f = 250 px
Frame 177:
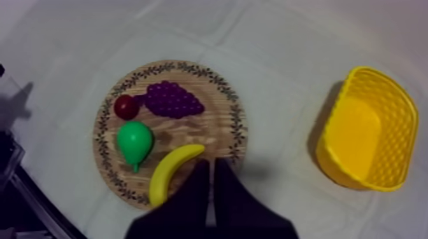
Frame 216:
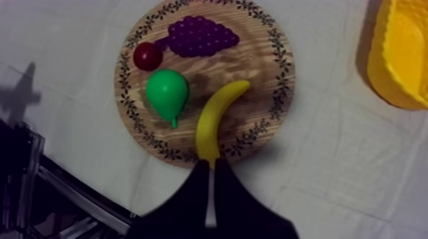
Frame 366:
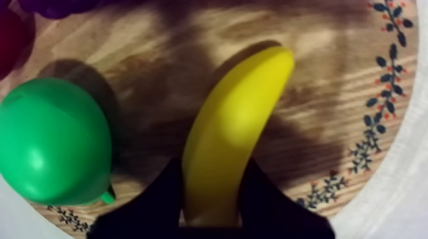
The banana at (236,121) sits 9.8 cm from the camera.
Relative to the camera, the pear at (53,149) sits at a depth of 8.1 cm.
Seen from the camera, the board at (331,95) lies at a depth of 11.9 cm.
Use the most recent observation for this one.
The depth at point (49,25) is 10.8 cm.
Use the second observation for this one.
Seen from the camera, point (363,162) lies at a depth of 37.1 cm.
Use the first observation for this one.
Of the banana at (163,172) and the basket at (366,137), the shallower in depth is the banana.
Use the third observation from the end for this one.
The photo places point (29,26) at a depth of 56.8 cm.
